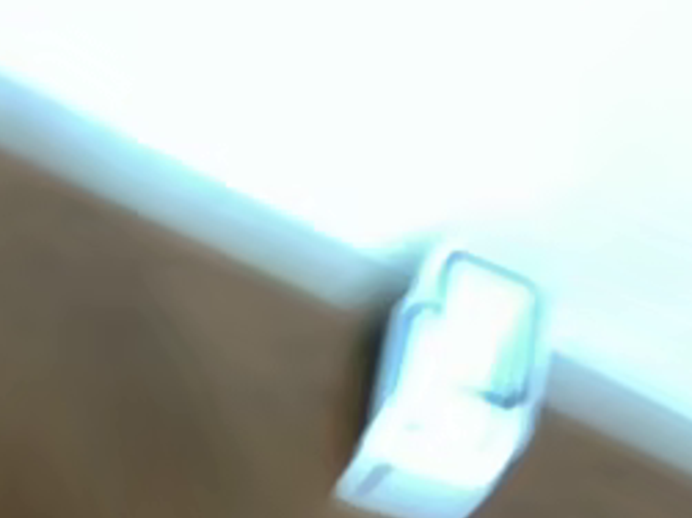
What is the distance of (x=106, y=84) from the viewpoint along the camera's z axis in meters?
0.55

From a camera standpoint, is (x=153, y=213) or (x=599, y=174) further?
(x=153, y=213)

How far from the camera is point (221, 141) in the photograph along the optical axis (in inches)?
22.16

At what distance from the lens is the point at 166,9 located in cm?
50.9

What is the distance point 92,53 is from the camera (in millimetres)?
533

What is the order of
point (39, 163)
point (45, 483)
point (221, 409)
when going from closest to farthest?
point (45, 483)
point (221, 409)
point (39, 163)

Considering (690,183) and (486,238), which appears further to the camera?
(486,238)

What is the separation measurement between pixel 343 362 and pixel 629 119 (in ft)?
0.74

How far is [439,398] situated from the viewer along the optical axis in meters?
0.53

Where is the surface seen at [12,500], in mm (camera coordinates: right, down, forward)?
(-170, 123, 432)

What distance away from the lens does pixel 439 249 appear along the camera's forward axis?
23.25 inches

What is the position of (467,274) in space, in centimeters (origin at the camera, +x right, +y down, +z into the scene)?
(7.5, 1.1, 58.7)

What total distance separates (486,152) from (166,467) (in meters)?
0.26

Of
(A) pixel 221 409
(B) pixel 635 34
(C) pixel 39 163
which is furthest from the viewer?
(C) pixel 39 163

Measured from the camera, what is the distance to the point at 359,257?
23.97 inches

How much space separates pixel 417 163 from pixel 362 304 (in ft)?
0.40

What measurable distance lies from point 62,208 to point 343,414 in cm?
22.3

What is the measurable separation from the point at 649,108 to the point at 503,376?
17.0 cm

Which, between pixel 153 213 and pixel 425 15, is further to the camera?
pixel 153 213

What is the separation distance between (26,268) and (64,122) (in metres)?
0.11

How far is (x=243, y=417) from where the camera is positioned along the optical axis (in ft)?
1.74

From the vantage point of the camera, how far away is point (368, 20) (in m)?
0.50

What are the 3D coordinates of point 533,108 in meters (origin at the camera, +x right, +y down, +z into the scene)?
(0.101, -0.082, 0.520)
